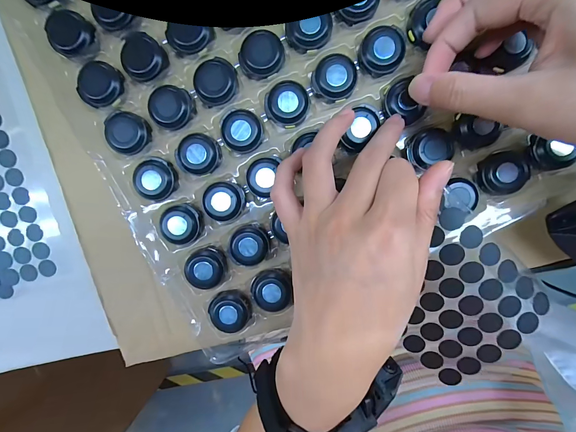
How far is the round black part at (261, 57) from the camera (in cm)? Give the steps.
Opposite edges: (261, 29), (261, 79)
Real size ≈ 3.4 cm
Size in the image = 79 − 29 = 50 px
Focal length ≈ 270 px
Depth = focal length × real size / size in the image = 270 × 3.4 / 50 = 18.4 cm
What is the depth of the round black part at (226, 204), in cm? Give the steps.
Opposite edges: (202, 202), (244, 202)
Real size ≈ 3.0 cm
Size in the image = 244 − 202 = 42 px
Depth = focal length × real size / size in the image = 270 × 3.0 / 42 = 19.3 cm
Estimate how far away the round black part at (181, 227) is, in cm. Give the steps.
Opposite edges: (159, 224), (202, 224)
Real size ≈ 3.1 cm
Size in the image = 202 − 159 = 43 px
Depth = focal length × real size / size in the image = 270 × 3.1 / 43 = 19.5 cm
